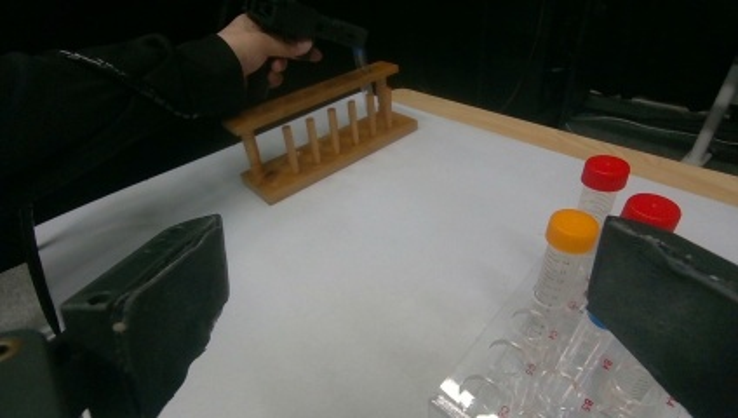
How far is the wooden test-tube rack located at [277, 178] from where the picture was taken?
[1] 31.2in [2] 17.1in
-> 2
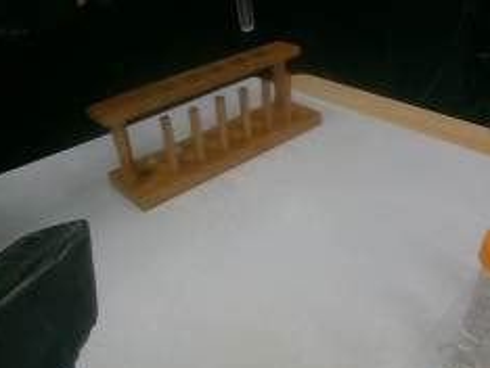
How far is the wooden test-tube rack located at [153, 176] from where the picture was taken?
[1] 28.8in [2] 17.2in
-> 2
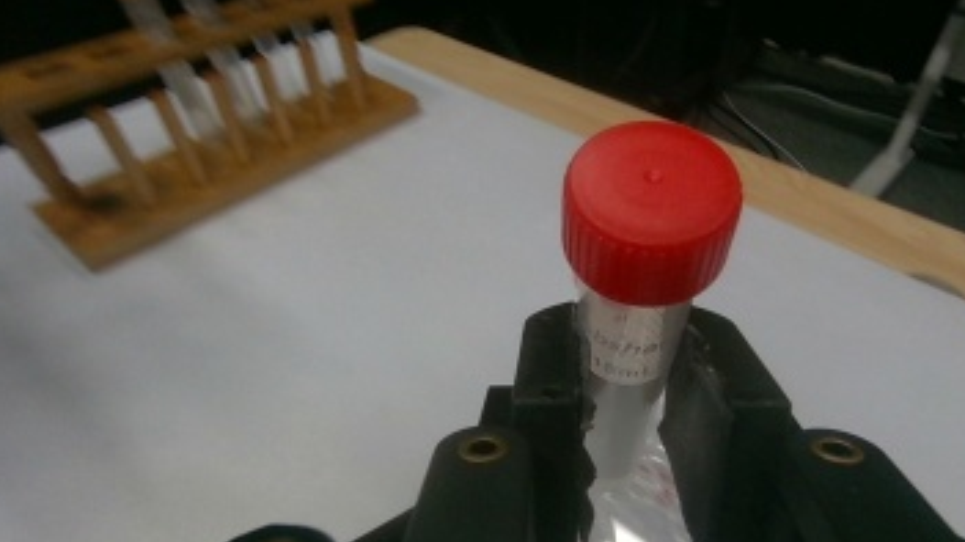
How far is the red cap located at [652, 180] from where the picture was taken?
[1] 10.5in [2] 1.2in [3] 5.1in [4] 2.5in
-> 4
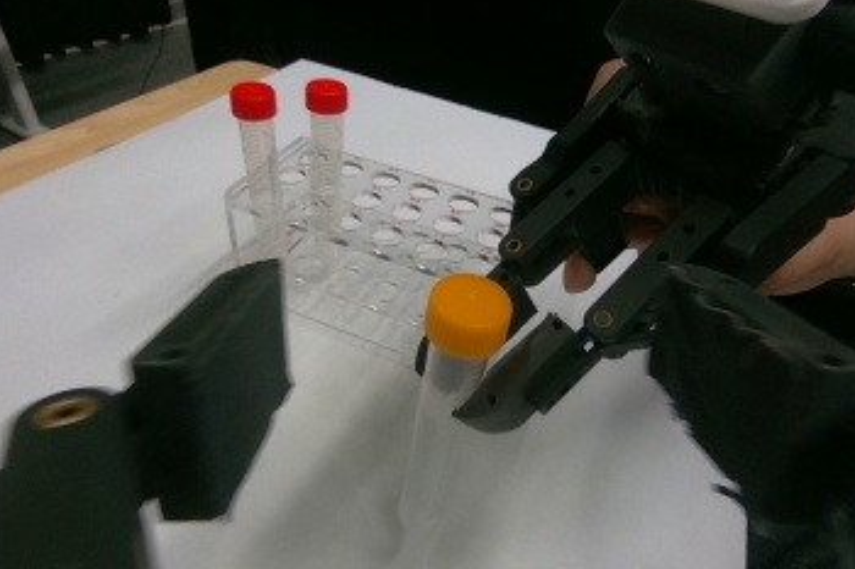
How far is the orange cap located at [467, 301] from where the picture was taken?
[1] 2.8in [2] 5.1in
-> 2
